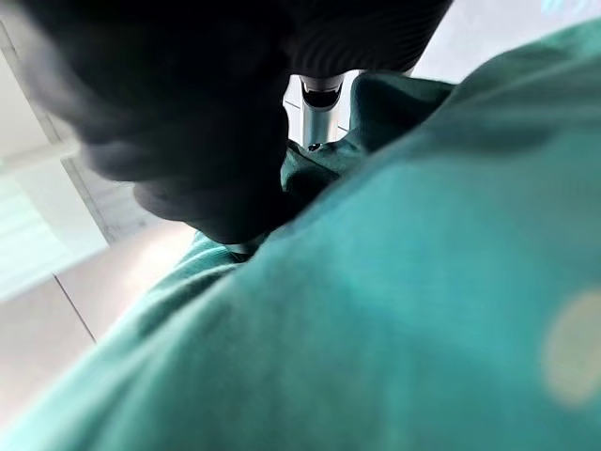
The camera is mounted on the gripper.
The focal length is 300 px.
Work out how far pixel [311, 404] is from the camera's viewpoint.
5.6 centimetres
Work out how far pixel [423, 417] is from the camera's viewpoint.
5.1 centimetres
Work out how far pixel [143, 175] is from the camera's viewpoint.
6.7 centimetres
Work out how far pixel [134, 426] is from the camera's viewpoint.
5.2 centimetres
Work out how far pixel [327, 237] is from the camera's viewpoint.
7.3 centimetres
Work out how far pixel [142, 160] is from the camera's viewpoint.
6.3 centimetres
